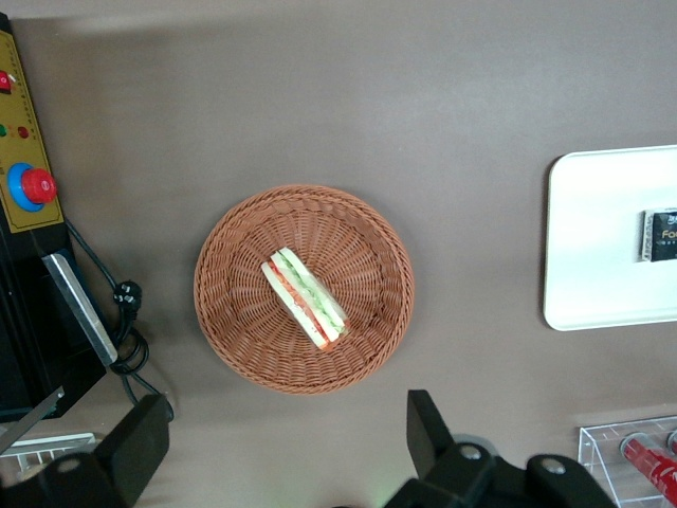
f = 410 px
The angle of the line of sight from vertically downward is 13 deg.
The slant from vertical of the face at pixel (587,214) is 90 deg.
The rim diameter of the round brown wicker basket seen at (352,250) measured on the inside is 27.5cm.
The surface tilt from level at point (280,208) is 56 deg.
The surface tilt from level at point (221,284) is 57 deg.
